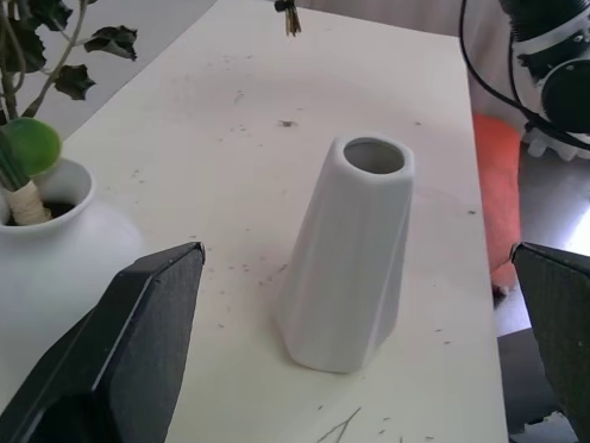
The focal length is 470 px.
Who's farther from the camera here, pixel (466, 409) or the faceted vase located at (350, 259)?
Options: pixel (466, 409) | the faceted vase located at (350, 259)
pixel (466, 409)
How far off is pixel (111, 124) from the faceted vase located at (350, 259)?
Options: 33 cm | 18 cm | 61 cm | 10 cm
33 cm
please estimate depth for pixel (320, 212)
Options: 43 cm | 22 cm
22 cm
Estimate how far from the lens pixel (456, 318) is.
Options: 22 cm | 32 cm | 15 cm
32 cm
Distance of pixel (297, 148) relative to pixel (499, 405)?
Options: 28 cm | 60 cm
28 cm
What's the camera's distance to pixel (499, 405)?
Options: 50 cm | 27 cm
27 cm
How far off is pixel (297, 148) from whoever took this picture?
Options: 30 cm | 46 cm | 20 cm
46 cm
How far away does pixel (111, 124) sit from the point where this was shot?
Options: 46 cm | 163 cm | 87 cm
46 cm
